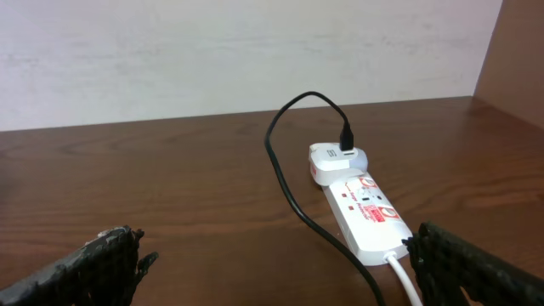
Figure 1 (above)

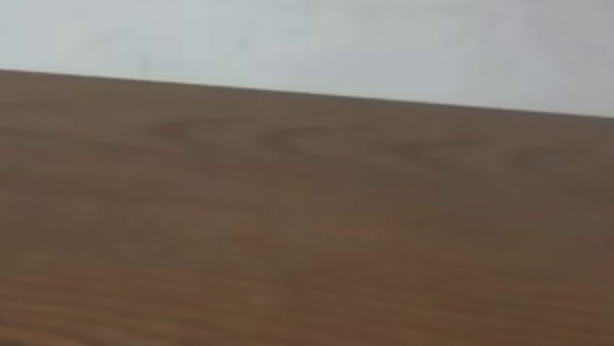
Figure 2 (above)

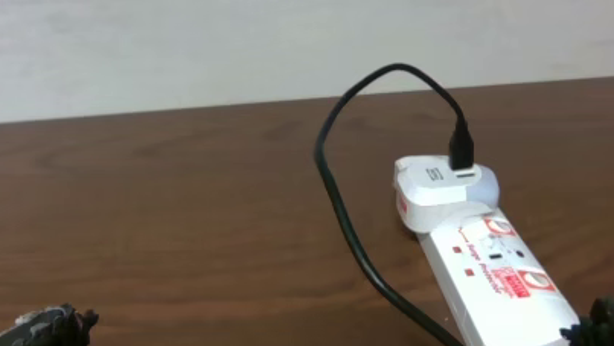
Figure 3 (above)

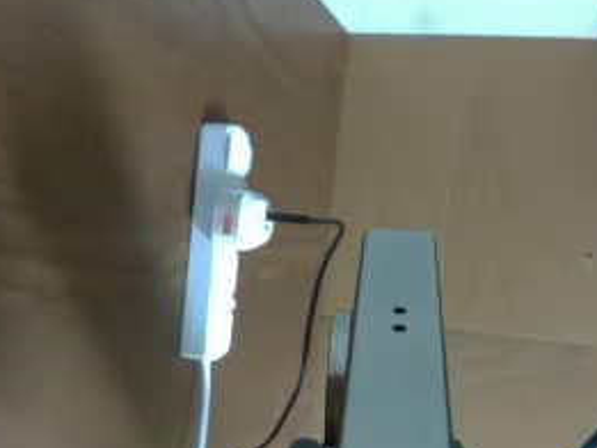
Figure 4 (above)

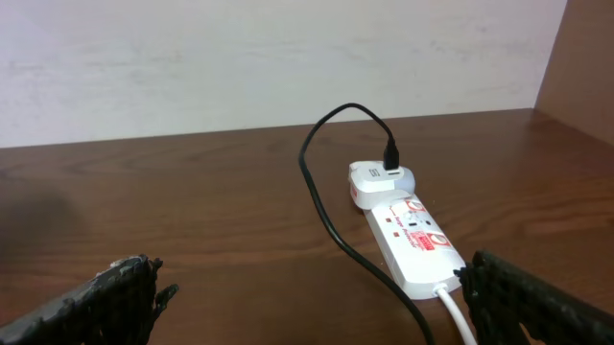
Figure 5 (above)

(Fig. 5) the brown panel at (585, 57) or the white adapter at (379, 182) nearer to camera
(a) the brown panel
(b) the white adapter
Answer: (b) the white adapter
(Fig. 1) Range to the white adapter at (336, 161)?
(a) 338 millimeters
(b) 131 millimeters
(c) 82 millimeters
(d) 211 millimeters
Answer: (a) 338 millimeters
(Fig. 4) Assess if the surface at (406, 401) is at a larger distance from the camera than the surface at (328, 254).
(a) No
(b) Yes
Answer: (a) No
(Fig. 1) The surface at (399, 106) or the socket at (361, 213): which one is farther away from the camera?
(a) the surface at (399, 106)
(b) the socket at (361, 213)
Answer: (a) the surface at (399, 106)
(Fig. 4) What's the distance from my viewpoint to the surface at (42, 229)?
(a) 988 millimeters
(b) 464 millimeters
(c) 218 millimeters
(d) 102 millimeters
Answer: (b) 464 millimeters
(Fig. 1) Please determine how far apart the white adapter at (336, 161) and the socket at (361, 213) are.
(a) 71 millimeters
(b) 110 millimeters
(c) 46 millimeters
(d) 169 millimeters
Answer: (a) 71 millimeters
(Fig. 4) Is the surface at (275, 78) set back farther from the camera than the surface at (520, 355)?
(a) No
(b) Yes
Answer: (a) No
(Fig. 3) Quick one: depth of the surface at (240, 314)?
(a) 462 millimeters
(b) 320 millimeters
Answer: (b) 320 millimeters
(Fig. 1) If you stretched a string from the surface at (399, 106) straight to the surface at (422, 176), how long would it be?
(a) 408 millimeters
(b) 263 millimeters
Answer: (b) 263 millimeters
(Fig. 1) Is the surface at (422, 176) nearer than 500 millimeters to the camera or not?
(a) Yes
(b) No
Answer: (a) Yes
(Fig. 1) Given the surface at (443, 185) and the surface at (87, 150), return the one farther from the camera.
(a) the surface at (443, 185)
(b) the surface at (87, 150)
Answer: (b) the surface at (87, 150)
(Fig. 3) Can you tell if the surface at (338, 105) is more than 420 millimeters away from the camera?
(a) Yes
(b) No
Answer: (a) Yes
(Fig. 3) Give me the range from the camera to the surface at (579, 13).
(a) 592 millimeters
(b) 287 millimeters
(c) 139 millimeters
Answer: (a) 592 millimeters
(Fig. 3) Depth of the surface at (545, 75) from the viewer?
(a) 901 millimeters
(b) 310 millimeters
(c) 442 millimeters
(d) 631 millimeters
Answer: (d) 631 millimeters
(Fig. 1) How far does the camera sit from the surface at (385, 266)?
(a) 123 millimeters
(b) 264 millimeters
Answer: (b) 264 millimeters
